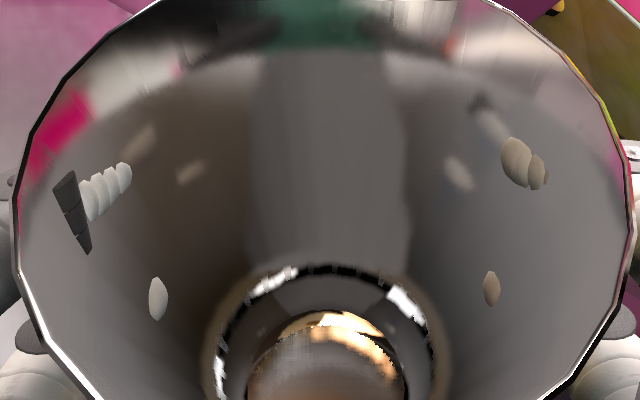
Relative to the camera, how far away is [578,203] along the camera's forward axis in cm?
10.2

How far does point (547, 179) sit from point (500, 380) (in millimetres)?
41

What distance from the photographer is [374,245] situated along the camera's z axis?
0.197m

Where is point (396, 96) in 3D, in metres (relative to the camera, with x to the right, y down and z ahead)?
(0.019, -0.026, 0.141)

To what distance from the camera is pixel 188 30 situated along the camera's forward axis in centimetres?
11.9

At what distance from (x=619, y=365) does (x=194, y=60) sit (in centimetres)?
10.7

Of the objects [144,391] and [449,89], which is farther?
[449,89]

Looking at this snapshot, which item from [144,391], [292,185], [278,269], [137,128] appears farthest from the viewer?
[278,269]

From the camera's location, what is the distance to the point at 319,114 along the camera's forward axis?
0.499 feet

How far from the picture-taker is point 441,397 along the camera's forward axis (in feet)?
0.526

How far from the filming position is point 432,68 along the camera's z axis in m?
0.130

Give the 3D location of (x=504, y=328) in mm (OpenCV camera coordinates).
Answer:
(42, 29, 127)

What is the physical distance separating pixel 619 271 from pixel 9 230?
94mm

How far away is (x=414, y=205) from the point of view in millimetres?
168

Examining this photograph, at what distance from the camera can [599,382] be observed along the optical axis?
105mm

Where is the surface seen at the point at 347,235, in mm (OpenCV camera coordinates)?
(10, 13, 198)

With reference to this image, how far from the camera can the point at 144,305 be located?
13.3 cm

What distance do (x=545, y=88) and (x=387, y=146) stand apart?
0.180 ft

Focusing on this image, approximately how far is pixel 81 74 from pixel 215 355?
0.374 feet

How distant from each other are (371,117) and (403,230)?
0.046m

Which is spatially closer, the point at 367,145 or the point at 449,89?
the point at 449,89

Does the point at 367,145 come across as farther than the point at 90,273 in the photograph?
Yes

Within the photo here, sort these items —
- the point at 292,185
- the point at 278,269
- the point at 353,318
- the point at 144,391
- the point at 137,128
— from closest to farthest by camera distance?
the point at 144,391 → the point at 137,128 → the point at 292,185 → the point at 278,269 → the point at 353,318
